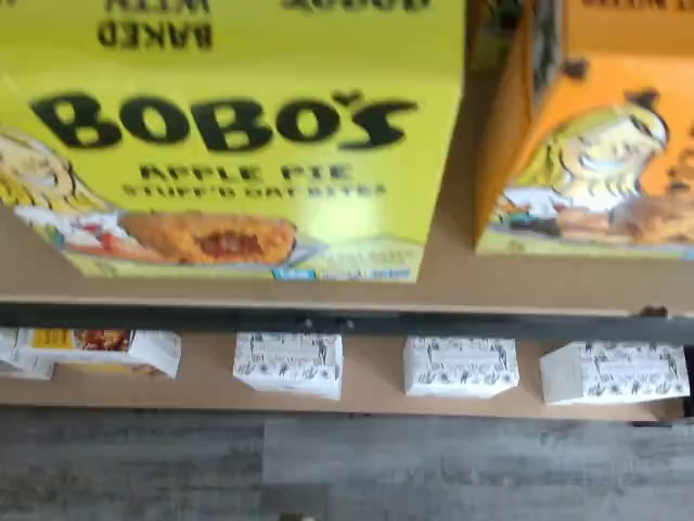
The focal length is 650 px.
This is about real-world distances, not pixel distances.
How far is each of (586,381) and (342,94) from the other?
66.0 cm

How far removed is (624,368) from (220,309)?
0.578 metres

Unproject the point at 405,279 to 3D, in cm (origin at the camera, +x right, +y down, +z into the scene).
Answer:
(2.2, 0.3, 29.9)

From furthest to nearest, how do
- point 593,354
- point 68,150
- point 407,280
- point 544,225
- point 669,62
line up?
point 593,354 → point 407,280 → point 544,225 → point 68,150 → point 669,62

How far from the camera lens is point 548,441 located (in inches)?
38.48

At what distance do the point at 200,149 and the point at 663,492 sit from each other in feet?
3.194

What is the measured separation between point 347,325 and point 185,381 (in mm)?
686

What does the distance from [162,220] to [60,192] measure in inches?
1.36

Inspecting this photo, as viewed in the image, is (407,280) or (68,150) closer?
(68,150)

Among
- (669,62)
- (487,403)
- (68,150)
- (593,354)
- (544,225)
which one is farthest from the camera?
(487,403)

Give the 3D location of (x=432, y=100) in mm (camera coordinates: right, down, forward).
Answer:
(20, -45, 170)

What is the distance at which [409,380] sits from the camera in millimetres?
821

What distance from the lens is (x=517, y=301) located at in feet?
0.989

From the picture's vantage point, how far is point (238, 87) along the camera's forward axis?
167mm

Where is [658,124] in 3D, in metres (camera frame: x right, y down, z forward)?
(0.087, -0.043, 0.190)

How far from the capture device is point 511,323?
33.0 centimetres

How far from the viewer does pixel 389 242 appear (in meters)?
0.258

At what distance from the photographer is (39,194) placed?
0.738ft

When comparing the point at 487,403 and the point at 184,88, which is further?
the point at 487,403

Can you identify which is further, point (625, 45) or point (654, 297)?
point (654, 297)

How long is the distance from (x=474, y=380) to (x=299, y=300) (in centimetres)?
49.2

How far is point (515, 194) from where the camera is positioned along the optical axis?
244 mm

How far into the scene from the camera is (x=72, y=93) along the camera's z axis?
0.559 ft
